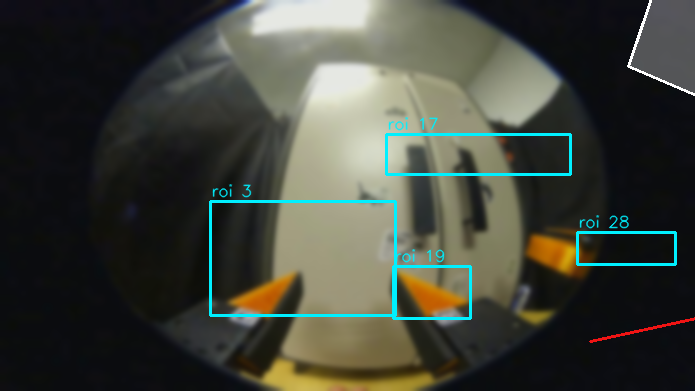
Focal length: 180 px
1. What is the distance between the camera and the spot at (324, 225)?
0.241 m
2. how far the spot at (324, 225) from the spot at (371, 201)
0.078 m
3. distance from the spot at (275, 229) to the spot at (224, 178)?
0.560 m
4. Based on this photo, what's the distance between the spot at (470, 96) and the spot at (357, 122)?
0.427 m
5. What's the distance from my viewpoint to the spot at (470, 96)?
0.354 m
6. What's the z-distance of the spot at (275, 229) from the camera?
0.241 m
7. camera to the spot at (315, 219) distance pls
0.245 m
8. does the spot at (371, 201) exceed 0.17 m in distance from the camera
yes
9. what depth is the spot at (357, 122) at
0.308 m
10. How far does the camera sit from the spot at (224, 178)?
0.596 m
